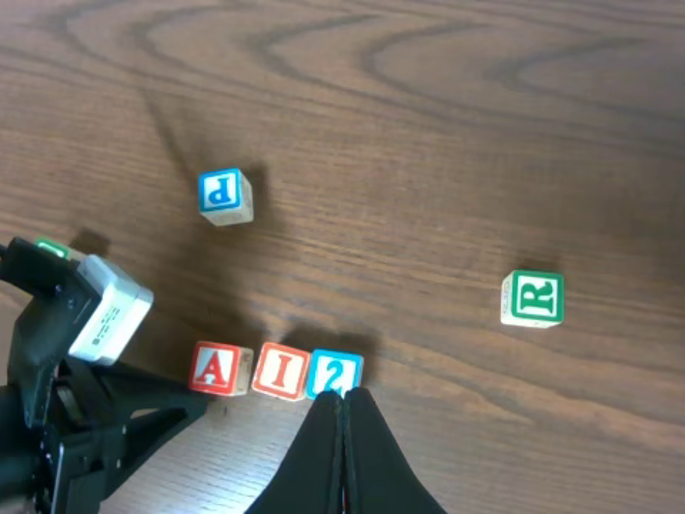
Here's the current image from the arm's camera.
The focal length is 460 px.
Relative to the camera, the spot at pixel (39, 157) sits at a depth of 379 mm.
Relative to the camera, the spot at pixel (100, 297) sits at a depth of 211 mm.
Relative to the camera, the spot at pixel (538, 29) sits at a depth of 356 mm.
